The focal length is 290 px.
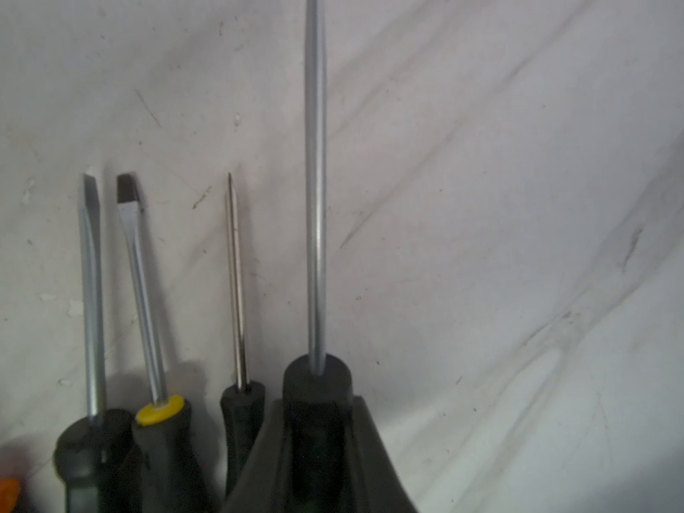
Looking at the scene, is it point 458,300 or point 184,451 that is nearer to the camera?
point 184,451

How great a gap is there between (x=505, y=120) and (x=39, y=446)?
0.209 m

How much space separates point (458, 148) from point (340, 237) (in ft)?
0.194

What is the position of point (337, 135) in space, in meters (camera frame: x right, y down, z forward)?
(-0.002, -0.043, 0.110)

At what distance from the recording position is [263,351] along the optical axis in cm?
10.7

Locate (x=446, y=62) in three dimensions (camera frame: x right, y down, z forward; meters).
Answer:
(0.041, -0.072, 0.118)

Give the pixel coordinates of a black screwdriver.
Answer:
(316, 222)

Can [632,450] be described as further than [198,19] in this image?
Yes

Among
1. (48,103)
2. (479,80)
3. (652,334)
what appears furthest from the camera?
(652,334)

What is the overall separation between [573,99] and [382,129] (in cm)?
8.7

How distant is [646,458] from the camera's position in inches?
6.07

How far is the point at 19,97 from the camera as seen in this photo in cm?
8.4

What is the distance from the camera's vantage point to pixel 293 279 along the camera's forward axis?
0.108m

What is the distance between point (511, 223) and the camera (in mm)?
129

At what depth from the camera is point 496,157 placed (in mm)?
126

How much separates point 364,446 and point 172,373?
0.072 meters

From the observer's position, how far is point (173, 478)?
8.7cm

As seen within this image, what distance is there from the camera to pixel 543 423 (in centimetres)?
13.9
